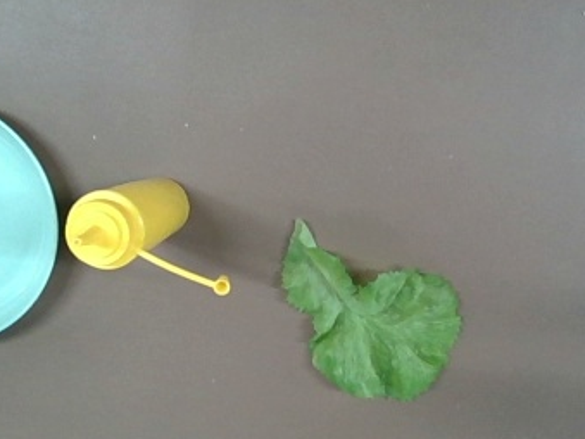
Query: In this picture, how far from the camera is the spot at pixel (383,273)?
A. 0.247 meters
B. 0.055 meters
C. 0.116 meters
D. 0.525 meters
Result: D. 0.525 meters
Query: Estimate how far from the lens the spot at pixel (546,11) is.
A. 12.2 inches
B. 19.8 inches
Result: B. 19.8 inches
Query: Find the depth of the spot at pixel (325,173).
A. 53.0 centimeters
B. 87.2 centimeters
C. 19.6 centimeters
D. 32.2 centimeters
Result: A. 53.0 centimeters
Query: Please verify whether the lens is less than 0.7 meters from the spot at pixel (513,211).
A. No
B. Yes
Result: B. Yes
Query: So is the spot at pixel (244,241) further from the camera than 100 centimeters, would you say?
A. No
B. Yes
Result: A. No
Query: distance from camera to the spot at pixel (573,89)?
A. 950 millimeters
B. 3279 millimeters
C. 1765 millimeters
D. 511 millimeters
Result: D. 511 millimeters
